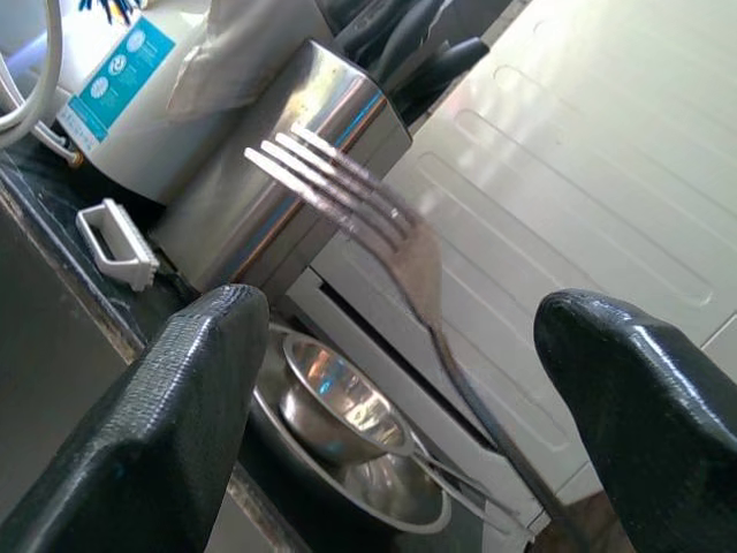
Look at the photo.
- How far from the steel knife holder @ (256, 198) is the spot at (547, 244)?
- about 40.6 centimetres
- Please determine how far apart the spot at (118, 408) and the spot at (266, 97) are.
- about 38.1 centimetres
- Which would the camera see as farther away: the spot at (617, 426) or the spot at (9, 98)?
- the spot at (9, 98)
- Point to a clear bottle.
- no clear bottle in view
